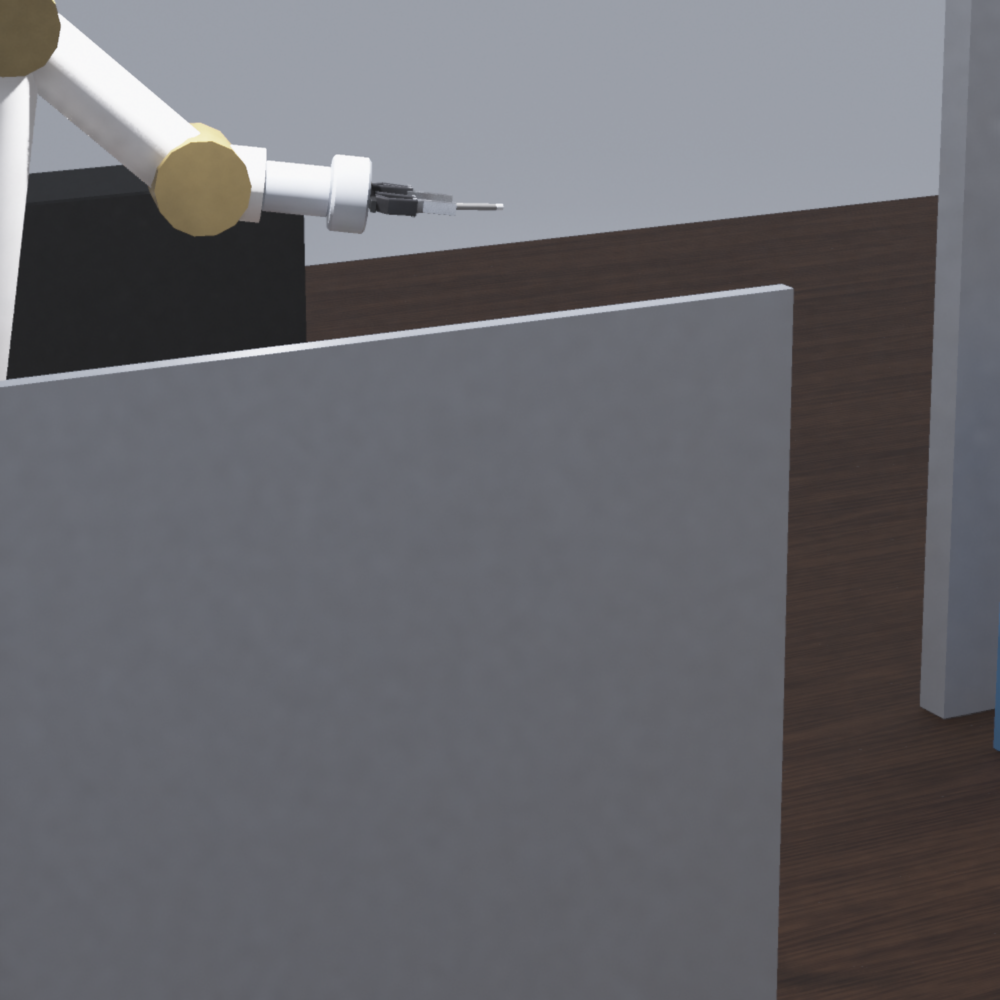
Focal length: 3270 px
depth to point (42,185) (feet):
17.3
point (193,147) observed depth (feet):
11.3
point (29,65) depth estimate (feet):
11.1
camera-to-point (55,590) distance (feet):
8.9
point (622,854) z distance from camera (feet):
10.1
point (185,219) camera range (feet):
11.4
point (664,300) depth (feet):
9.7
